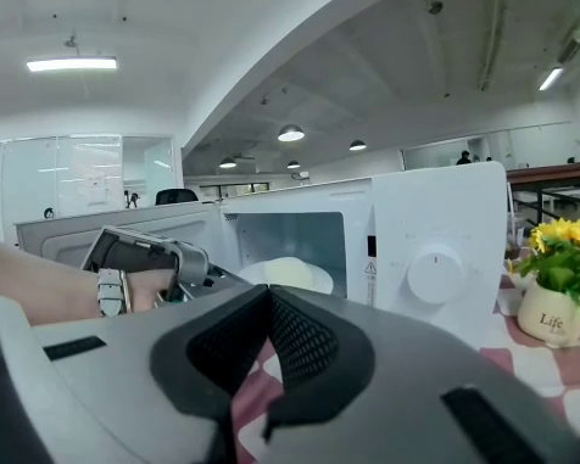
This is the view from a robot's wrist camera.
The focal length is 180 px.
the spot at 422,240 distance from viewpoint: 0.13 m
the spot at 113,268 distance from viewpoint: 0.12 m
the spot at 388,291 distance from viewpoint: 0.15 m
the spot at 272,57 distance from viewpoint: 1.08 m
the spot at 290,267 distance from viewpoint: 0.30 m
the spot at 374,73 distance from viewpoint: 2.86 m
